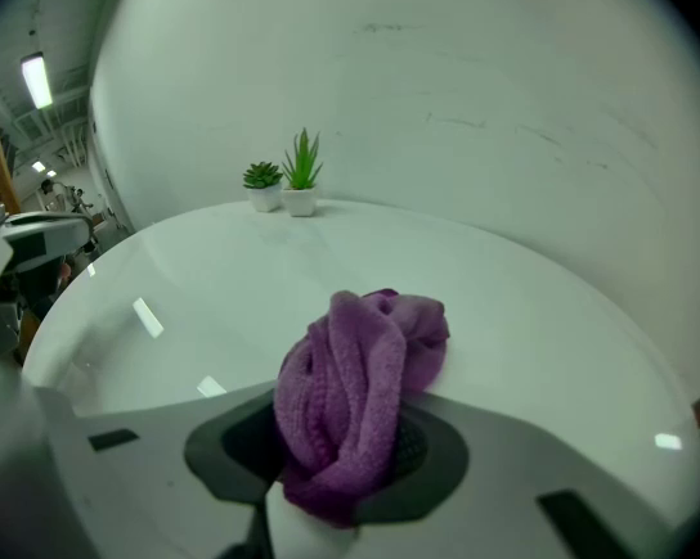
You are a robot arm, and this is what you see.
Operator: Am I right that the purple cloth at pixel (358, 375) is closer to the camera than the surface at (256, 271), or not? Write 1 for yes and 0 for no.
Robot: 1
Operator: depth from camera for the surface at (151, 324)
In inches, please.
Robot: roughly 5.3in
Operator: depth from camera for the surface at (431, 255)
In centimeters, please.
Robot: roughly 23.8cm
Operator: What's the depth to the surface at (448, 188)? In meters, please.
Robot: roughly 0.299m
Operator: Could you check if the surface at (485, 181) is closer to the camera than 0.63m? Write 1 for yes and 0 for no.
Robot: 1
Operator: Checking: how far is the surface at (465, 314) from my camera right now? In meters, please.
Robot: roughly 0.167m
